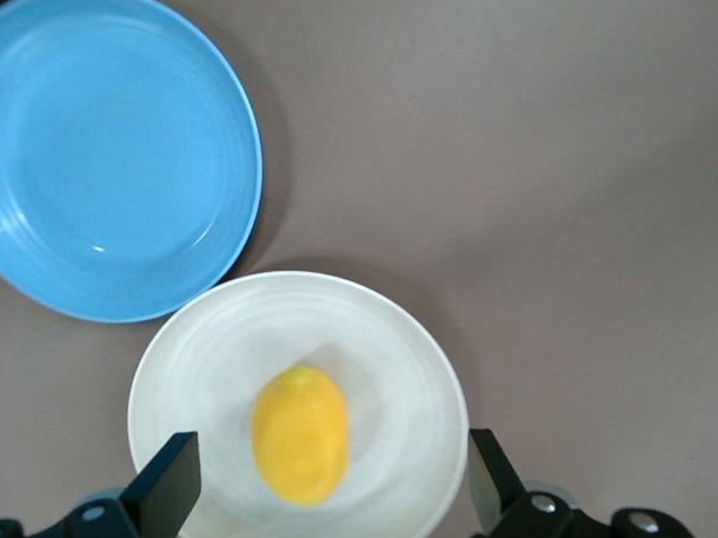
### The spot at (386, 477): how much farther than the lemon seen at (298, 433)?
Around 5.0 centimetres

### The spot at (647, 500): how much farther than the spot at (167, 77)?
Around 4.8 centimetres

### The spot at (218, 519): how much farther than the spot at (58, 20)?
Around 4.5 centimetres

### What's the distance from my viewpoint to the spot at (356, 42)?
Around 27.9 centimetres

### What's the distance from my viewpoint to the spot at (620, 477)?
Around 32.2 centimetres

### dist the spot at (620, 477) to the lemon seen at (298, 433)?
Around 24.0 centimetres

### Kindly provide the distance between the spot at (647, 500) and the spot at (218, 519).
Around 30.7 centimetres

